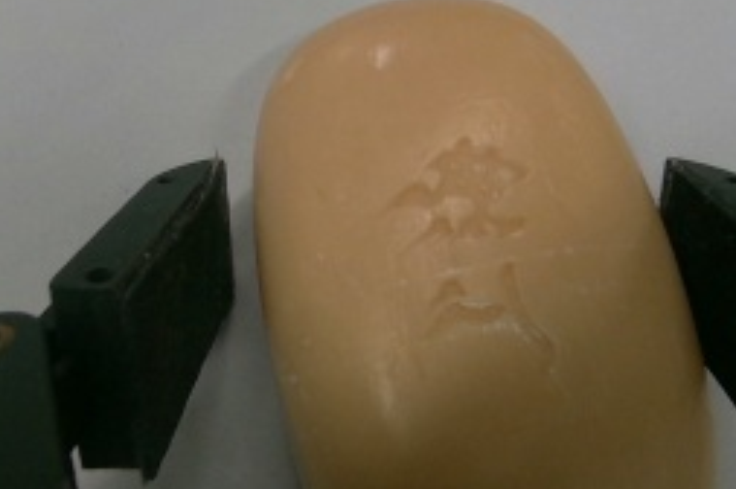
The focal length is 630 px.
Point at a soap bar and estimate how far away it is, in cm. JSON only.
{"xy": [490, 356], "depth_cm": 7.4}
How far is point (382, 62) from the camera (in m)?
0.091
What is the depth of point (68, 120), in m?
0.112
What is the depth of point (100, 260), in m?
0.065
